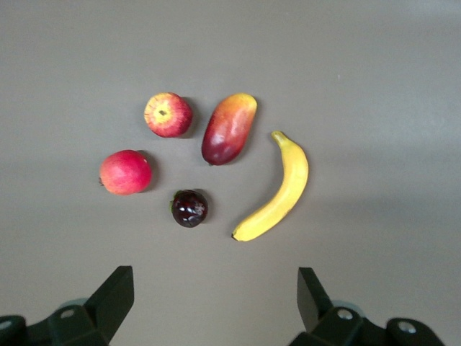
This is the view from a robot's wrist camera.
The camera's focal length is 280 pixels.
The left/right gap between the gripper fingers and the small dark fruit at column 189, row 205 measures 6 cm left.
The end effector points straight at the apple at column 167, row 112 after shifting 9 cm left and 14 cm up.
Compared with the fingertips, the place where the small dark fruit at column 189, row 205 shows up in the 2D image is higher.
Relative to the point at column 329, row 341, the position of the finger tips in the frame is higher.
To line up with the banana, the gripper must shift right.
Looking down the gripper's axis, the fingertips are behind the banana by 28 cm.
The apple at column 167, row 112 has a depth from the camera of 42 cm.
